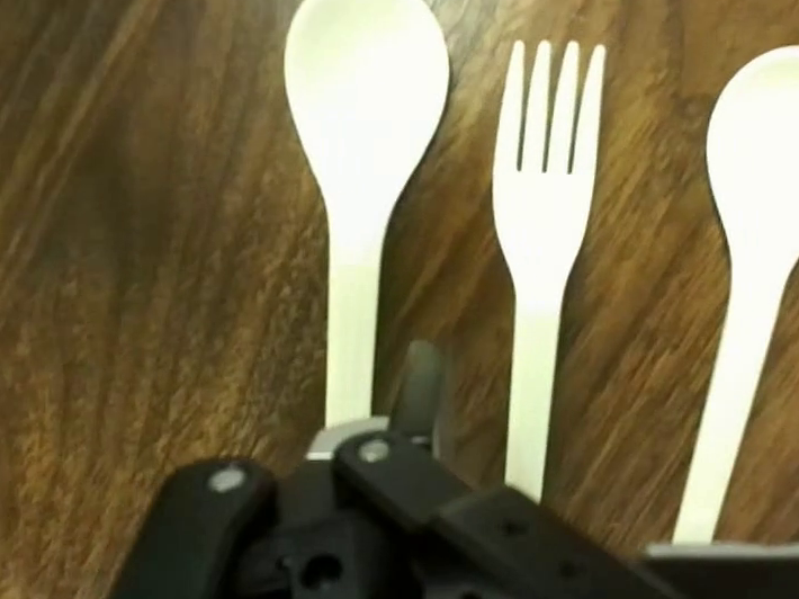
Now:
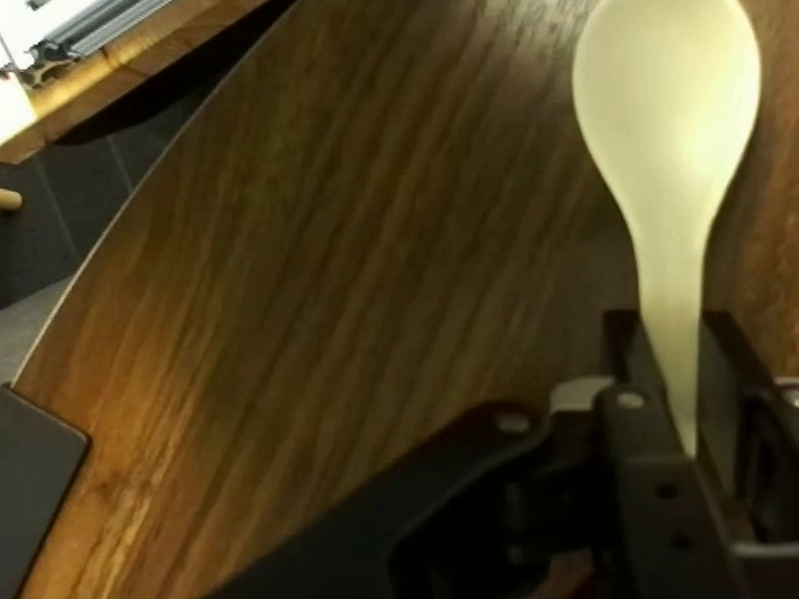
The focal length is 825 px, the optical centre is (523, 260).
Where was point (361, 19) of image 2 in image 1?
out of view
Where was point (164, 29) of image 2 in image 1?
out of view
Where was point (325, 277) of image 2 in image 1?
out of view
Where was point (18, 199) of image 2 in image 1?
out of view
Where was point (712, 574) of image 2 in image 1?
on the gripper
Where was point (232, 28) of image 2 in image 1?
out of view
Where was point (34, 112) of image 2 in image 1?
out of view
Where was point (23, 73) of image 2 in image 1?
out of view
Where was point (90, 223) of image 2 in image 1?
out of view
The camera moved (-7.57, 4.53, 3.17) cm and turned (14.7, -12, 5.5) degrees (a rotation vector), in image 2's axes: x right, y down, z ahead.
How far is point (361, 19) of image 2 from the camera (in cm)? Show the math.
In image 1: out of view, so can't triangulate
Depth ~ 19.0 cm
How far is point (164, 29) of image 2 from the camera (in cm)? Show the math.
In image 1: out of view, so can't triangulate
Depth ~ 47.9 cm
